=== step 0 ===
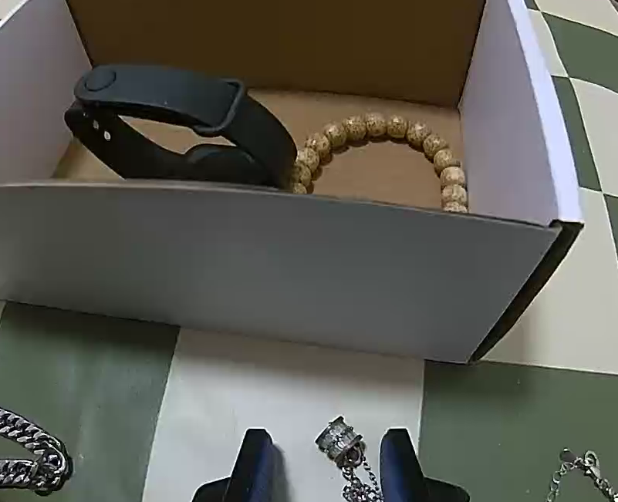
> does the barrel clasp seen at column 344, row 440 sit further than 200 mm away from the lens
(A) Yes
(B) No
B
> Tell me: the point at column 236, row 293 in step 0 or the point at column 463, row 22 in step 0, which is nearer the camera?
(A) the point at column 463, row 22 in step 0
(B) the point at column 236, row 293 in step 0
B
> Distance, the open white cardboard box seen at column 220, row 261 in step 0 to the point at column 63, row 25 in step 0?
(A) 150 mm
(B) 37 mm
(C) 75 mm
A
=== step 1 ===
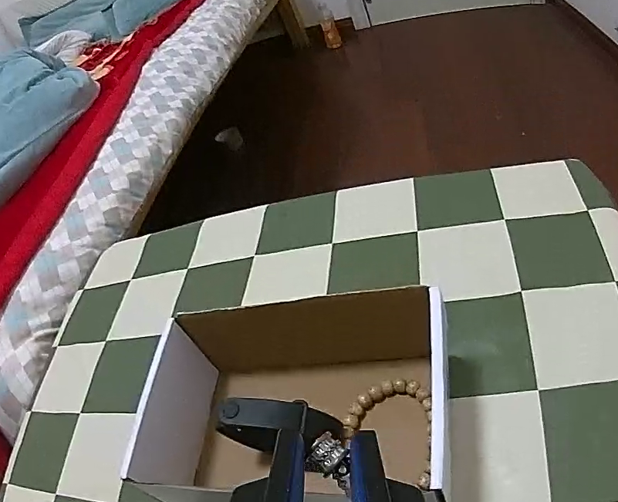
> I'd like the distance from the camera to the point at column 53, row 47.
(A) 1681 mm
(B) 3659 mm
A
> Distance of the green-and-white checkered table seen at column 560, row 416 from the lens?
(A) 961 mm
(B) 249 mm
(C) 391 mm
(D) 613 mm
B
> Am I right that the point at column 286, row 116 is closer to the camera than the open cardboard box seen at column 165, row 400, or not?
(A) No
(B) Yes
A
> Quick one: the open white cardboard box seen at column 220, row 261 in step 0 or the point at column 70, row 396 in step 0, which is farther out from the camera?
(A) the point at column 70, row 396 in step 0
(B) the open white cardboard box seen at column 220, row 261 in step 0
A
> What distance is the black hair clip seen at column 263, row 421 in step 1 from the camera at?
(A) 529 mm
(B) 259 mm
B
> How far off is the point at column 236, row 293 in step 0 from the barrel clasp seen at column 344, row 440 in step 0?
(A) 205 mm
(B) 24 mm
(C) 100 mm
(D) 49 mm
D
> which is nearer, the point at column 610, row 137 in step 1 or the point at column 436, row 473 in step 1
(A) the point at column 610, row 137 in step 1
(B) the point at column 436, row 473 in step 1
B
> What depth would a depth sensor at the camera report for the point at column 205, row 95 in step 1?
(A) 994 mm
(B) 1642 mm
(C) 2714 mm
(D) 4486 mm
A
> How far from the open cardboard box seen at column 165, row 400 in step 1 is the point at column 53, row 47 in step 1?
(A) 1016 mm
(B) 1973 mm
B
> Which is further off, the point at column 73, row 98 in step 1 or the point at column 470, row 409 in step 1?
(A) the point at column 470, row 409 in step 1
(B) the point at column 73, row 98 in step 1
B
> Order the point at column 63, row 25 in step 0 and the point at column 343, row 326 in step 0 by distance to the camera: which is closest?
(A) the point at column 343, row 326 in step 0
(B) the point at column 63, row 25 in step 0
A
